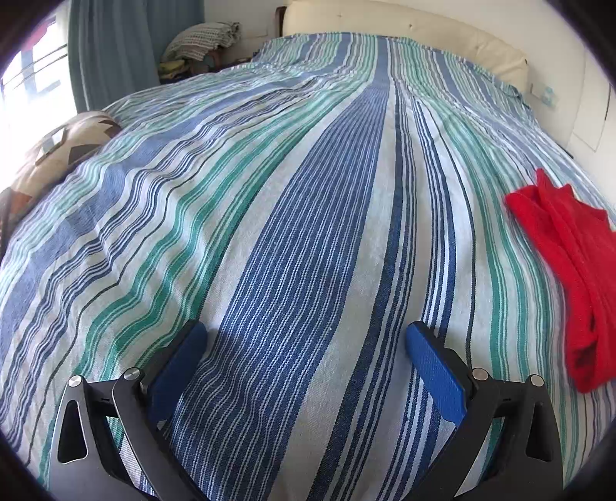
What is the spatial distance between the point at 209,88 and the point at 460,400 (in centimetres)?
66.6

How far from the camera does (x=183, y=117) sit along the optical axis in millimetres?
257

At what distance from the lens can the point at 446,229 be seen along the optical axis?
0.416 ft

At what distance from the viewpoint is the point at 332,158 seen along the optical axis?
16.4 cm

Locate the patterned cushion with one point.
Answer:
(57, 150)

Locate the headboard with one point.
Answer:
(404, 27)

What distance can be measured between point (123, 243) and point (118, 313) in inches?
2.02

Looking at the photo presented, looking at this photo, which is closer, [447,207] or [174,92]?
[447,207]

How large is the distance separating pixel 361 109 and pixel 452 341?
0.982 ft

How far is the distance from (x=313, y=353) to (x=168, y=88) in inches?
36.27

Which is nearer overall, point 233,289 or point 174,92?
point 233,289

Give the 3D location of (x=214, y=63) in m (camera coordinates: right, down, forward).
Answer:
(-0.708, -1.510, 1.314)

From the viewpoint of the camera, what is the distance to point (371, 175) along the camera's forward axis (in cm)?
15.1

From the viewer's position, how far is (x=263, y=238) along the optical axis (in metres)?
0.116

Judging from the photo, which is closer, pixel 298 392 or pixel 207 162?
pixel 298 392

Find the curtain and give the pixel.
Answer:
[130, 46]

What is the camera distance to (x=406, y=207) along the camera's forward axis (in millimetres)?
133

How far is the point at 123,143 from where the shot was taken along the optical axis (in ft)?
0.713

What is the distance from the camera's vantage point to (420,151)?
188 mm

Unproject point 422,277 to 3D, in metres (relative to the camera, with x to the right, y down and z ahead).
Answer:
(0.060, 0.012, 0.110)

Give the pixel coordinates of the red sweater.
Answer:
(569, 278)
